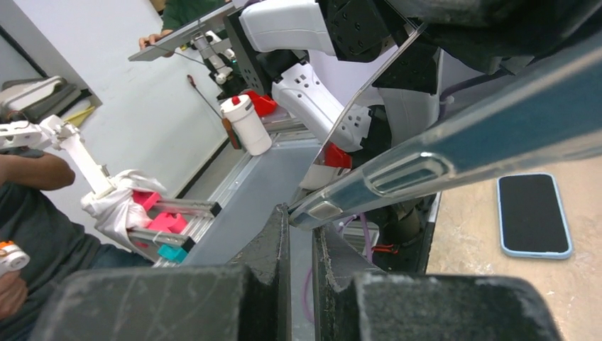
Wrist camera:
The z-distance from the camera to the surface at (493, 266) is 41.1 centimeters.
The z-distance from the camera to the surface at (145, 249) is 83.6 centimeters.
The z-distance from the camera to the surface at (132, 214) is 83.6 centimeters.
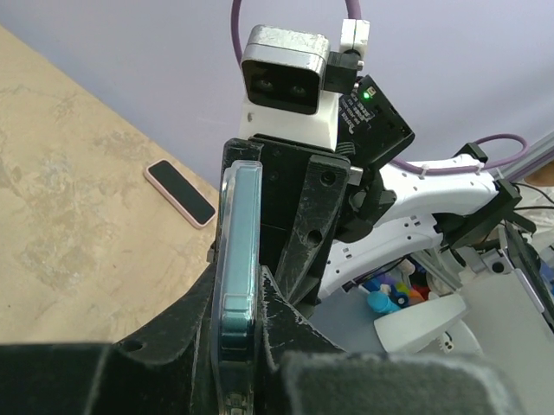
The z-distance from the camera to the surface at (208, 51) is 66.7 centimeters.
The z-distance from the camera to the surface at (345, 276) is 52.9 centimeters.
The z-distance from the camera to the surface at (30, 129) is 55.0 centimeters.
